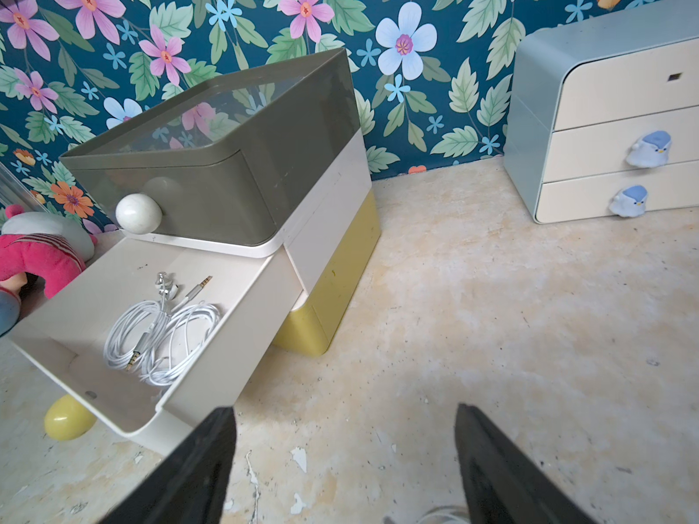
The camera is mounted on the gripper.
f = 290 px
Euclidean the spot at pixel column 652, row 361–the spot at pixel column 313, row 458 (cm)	28
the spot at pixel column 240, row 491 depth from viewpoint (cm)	24
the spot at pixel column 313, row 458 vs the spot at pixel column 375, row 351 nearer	spot at pixel column 313, row 458
